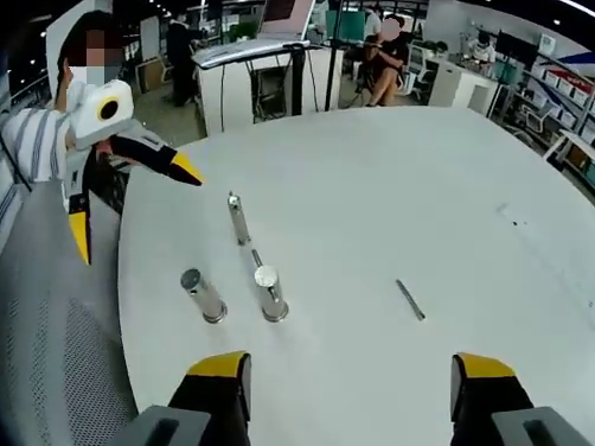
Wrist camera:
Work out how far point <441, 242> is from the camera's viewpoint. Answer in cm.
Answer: About 29.0 centimetres
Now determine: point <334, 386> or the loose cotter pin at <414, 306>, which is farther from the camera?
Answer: The loose cotter pin at <414, 306>
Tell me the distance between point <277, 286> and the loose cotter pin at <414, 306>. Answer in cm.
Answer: About 14.4 centimetres
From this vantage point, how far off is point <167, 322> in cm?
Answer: About 22.6 centimetres
